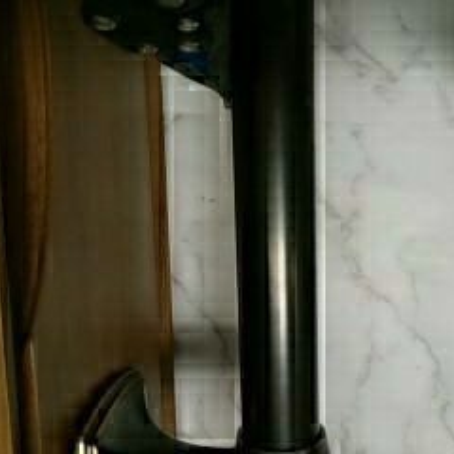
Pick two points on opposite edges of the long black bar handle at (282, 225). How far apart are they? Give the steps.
Physical span ≈ 2.0 cm
Endpoints: (237, 227), (313, 225)
Span in the image = sqrt((313 - 237)^2 + (227 - 225)^2) = 76 px
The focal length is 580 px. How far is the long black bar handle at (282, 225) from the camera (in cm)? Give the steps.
Depth = focal length * physical span / span in the image = 580 * 2.0 / 76 = 15.3 cm
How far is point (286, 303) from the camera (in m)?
0.151
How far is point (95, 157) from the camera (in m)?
0.157
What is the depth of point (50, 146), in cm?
12.9
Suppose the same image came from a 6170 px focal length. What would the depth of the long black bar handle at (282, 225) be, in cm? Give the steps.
Depth = focal length * physical span / span in the image = 6170 * 2.0 / 76 = 162.4 cm
